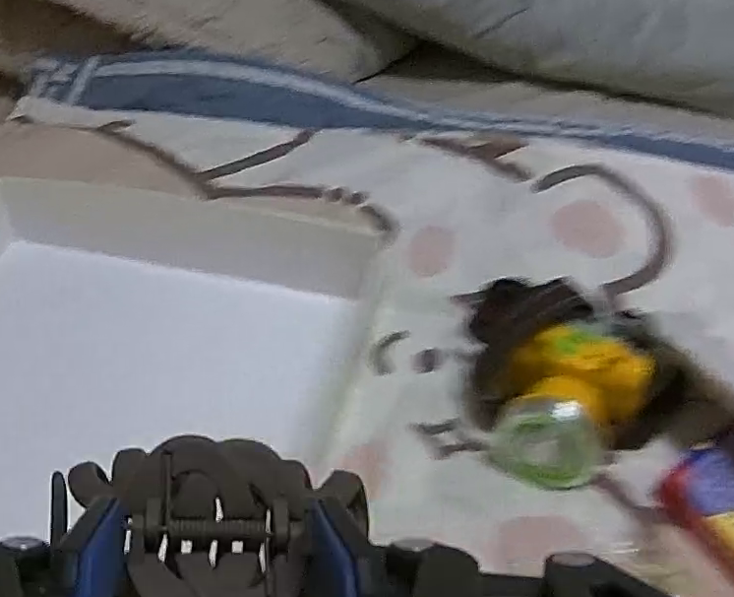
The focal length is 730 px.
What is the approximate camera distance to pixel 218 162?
0.529 m

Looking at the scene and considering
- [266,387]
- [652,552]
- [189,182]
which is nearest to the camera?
[652,552]

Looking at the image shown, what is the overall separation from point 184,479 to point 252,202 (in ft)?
1.236

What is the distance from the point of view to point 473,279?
0.441 metres

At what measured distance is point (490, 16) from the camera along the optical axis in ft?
2.009

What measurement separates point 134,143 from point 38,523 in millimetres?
329

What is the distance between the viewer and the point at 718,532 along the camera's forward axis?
288 millimetres

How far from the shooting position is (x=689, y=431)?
1.146ft

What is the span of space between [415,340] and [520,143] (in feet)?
0.601

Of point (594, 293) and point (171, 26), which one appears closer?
point (594, 293)

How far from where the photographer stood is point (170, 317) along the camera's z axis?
419mm

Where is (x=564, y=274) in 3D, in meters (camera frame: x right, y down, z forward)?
(0.120, -0.015, 0.435)

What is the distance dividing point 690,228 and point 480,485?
0.766 ft

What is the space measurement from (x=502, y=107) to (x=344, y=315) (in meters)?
0.305

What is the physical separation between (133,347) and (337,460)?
0.139 meters

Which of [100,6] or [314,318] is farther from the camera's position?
[100,6]

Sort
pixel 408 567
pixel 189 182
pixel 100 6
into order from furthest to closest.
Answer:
pixel 100 6
pixel 189 182
pixel 408 567

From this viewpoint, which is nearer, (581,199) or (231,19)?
(581,199)

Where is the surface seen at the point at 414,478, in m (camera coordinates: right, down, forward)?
(0.024, 0.083, 0.337)

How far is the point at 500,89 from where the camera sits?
2.163 feet

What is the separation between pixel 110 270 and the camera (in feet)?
1.473

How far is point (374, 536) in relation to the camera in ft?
1.027

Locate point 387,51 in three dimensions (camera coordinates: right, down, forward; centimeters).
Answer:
(2.6, -23.9, 69.0)
